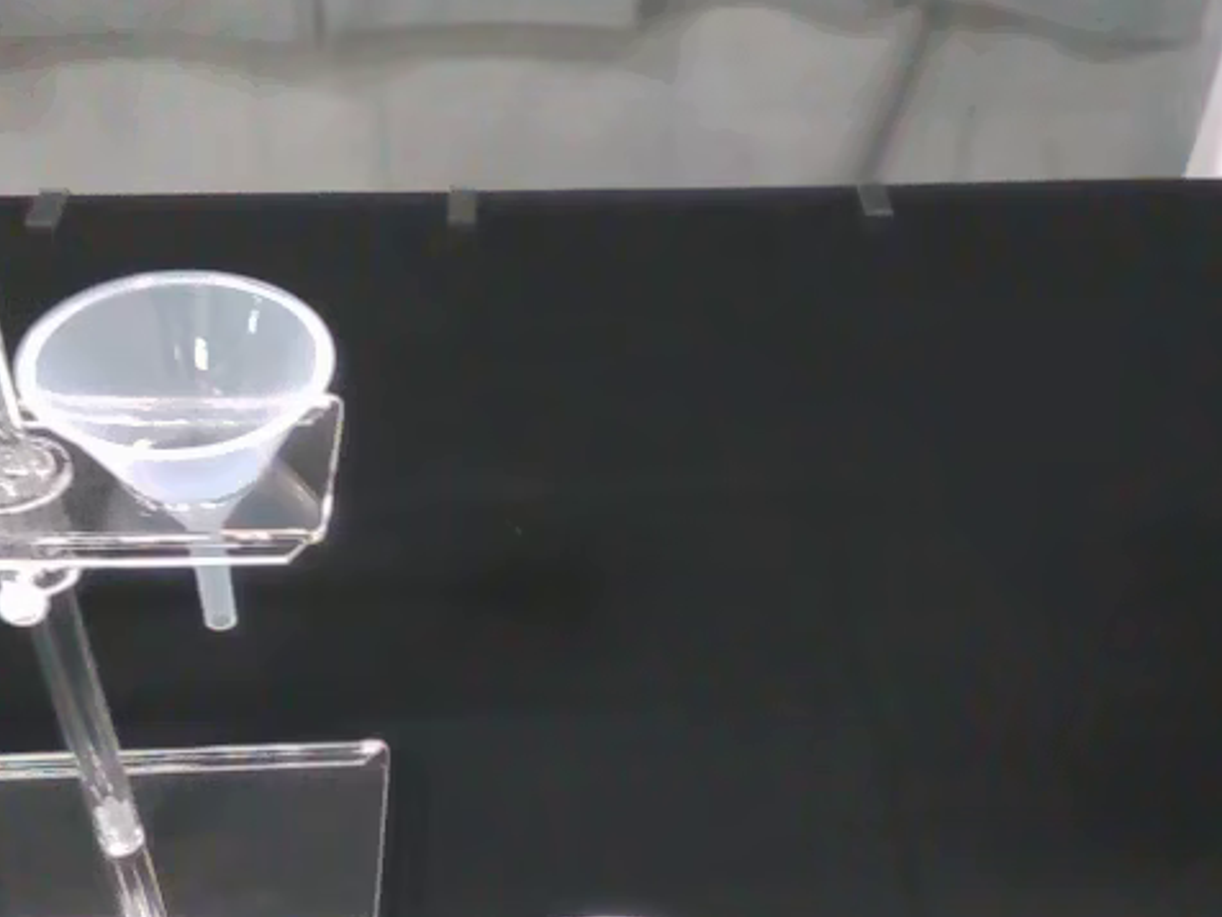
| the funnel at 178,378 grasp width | 8 centimetres. |
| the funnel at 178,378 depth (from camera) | 49 centimetres. |
